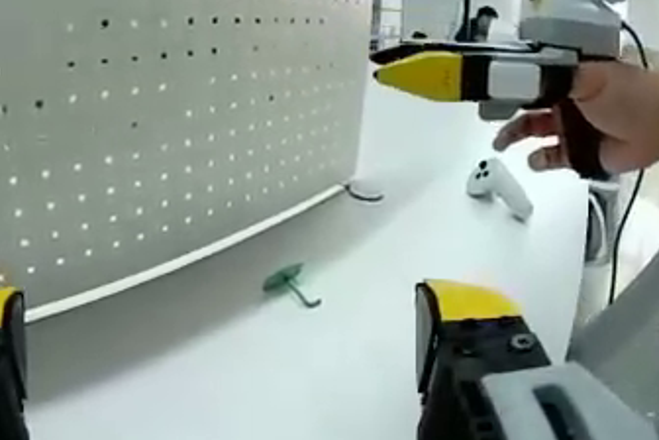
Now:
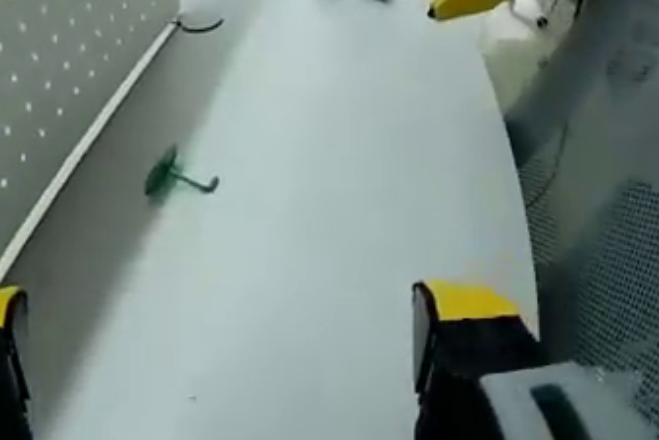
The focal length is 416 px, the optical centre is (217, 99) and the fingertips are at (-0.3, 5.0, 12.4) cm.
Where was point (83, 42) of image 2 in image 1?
[251, 171]
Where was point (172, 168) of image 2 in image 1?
[291, 280]
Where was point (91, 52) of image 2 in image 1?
[254, 181]
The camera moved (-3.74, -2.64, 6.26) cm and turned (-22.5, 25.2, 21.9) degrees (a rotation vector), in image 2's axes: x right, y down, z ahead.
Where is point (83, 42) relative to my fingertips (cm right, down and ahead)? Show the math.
Match in image 1: (251, 171)
Lens distortion: too large to triangulate
Depth ≈ 33.5 cm
Right of the camera ≈ -11.3 cm
Down from the camera ≈ -4.8 cm
From the fingertips = (right, down, depth) - fingertips = (-11.3, -4.8, 33.5) - (-0.3, 5.0, 12.4) = (-11.0, -9.8, 21.1) cm
Between the fingers? no
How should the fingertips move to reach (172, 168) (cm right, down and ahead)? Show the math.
Match in image 1: (291, 280)
Lens distortion: too large to triangulate
Depth ≈ 31.0 cm
Right of the camera = (x - centre x) · depth / focal length = (172 - 217) · 31.0 / 416 = -3.4 cm
Down from the camera = (y - centre y) · depth / focal length = (168 - 99) · 31.0 / 416 = 5.1 cm
From the fingertips = (right, down, depth) - fingertips = (-3.4, 5.1, 31.0) - (-0.3, 5.0, 12.4) = (-3.1, 0.1, 18.6) cm
Between the fingers? no
